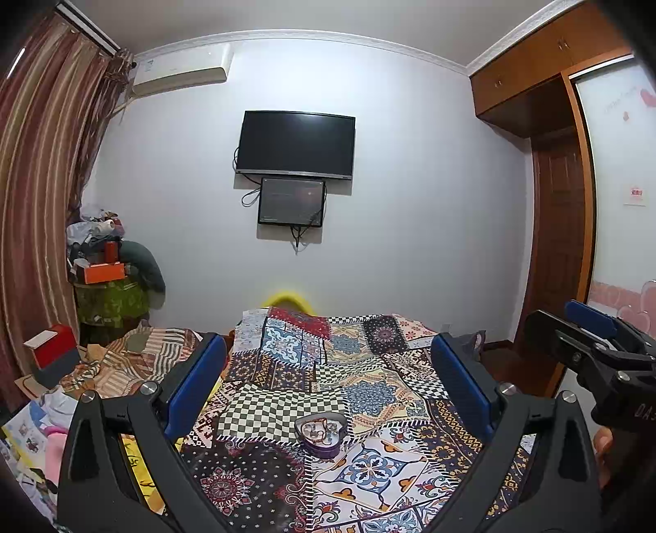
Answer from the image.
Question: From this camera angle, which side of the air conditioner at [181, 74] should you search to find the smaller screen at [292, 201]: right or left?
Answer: right

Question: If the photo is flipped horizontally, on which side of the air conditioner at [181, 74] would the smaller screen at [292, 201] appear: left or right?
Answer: left

